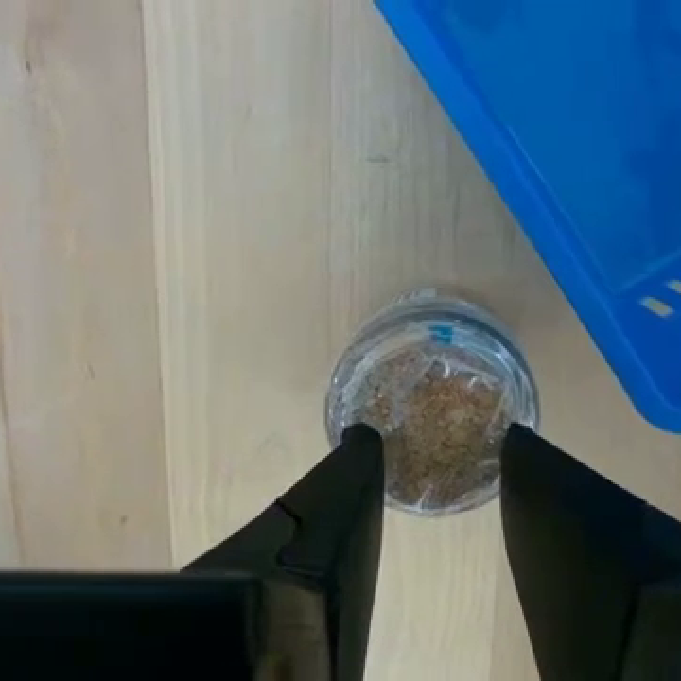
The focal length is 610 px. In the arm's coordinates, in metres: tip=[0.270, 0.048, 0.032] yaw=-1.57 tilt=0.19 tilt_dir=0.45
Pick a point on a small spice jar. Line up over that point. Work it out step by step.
Small spice jar: pixel (434, 377)
Where the gripper would land: (438, 453)
Offset right in the image ≈ -0.001 m
Offset up in the image ≈ 0.017 m
Image right, in the arm's axes = (cos(yaw), sin(yaw)) = (cos(-1.57), sin(-1.57)) = (0.001, -1.000)
Image up, in the arm's axes = (-sin(yaw), cos(yaw)) = (1.000, 0.001)
Move = offset right × image right + offset up × image up = -0.001 × (0.001, -1.000) + 0.017 × (1.000, 0.001) = (0.017, 0.001) m
New position = tip + move = (0.270, 0.048) + (0.017, 0.001) = (0.287, 0.049) m
Length of the move = √(0.017² + 0.001²) = 0.017 m
Already lined up (within 0.02 m)? 0.017 < 0.02, so yes
